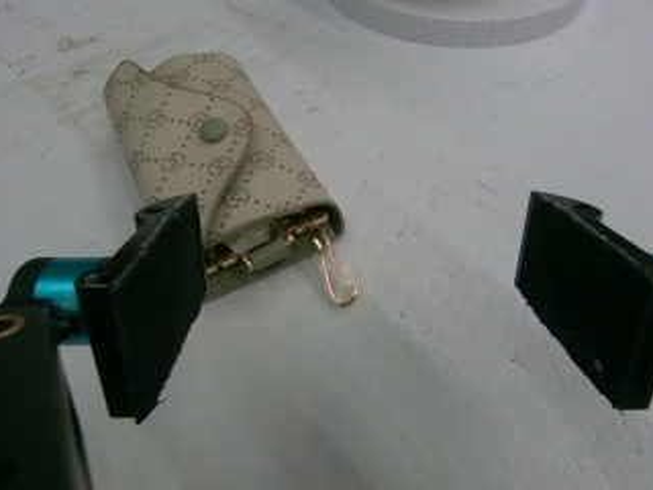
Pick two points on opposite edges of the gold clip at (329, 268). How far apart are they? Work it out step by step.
Real size ~ 2.6 cm
Edges: (314, 242), (350, 304)
Size in the image = sqrt((350 - 314)**2 + (304 - 242)**2) = 72 px
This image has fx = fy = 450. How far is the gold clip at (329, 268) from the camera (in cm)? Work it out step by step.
Distance from the camera = focal length * real size / size in the image = 450 * 2.6 / 72 = 16.2 cm
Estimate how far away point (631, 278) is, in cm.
7.6
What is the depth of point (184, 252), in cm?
9.7
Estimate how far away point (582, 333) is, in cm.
8.8
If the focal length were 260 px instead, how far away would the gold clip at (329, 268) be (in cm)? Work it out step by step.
Distance from the camera = focal length * real size / size in the image = 260 * 2.6 / 72 = 9.4 cm
